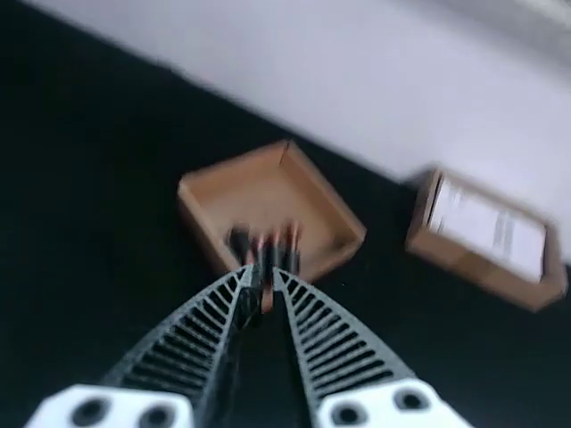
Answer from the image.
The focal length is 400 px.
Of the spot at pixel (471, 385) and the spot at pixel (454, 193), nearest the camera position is the spot at pixel (471, 385).
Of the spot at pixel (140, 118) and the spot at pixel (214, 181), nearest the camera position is the spot at pixel (214, 181).
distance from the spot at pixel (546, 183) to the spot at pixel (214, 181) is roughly 42 centimeters
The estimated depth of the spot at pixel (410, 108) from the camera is 51 centimeters.
